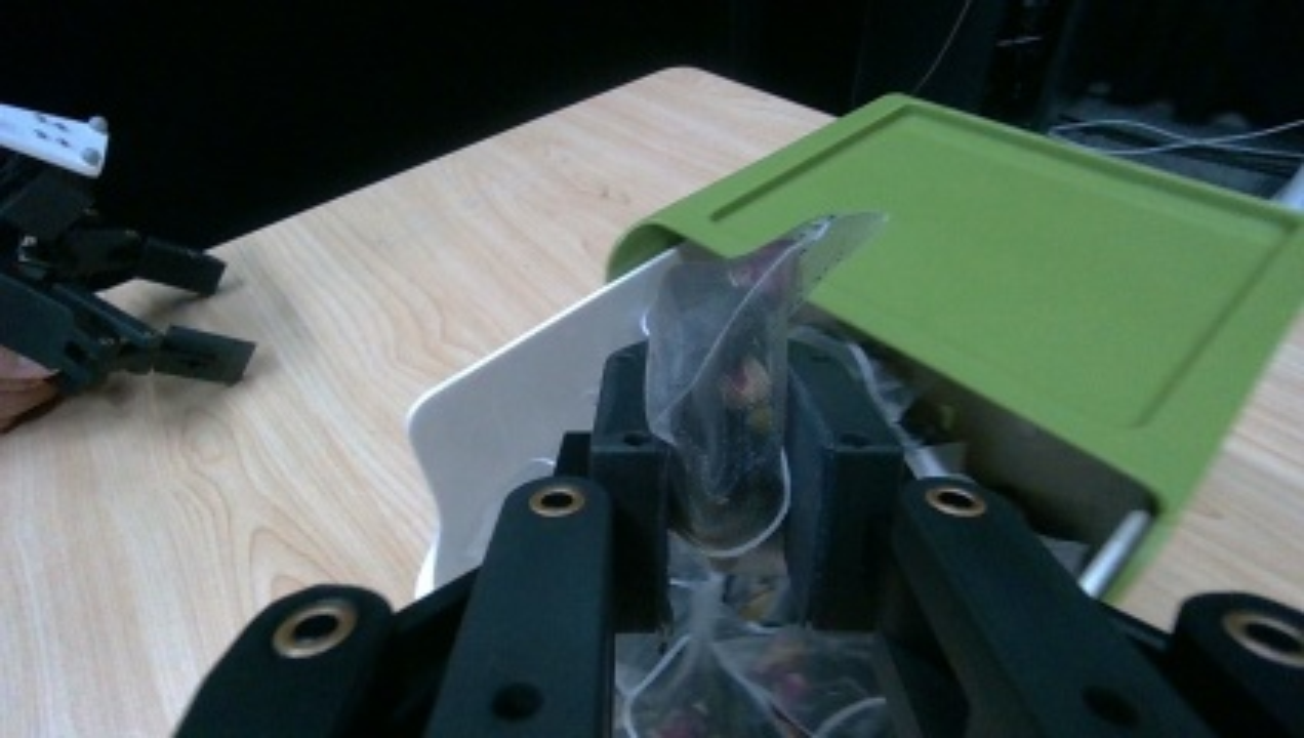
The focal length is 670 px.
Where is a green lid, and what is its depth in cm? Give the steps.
Pixel: (1044, 262)
Edge pixels: (767, 160), (1256, 378)
Apparent span = sqrt((1256 - 767)**2 + (378 - 160)**2) = 535 px
Actual span ~ 13.5 cm
Distance = focal length * actual span / apparent span = 670 * 13.5 / 535 = 16.9 cm
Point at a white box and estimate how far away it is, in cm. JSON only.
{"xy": [508, 404], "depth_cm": 18.7}
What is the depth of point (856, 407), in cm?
8.5
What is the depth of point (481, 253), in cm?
41.7
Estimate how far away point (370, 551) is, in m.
0.27
